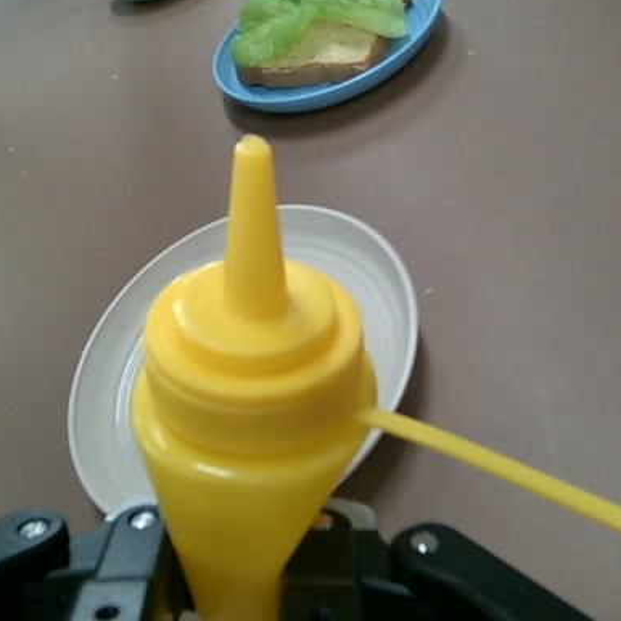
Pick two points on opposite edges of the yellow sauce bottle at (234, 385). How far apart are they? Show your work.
Physical span ≈ 4.0 cm
Endpoints: (144, 344), (360, 444)
Span in the image = √((360 − 144)² + (444 − 344)²) = 238 px
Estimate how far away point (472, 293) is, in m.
0.328
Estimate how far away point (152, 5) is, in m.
0.750
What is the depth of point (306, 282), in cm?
10.5
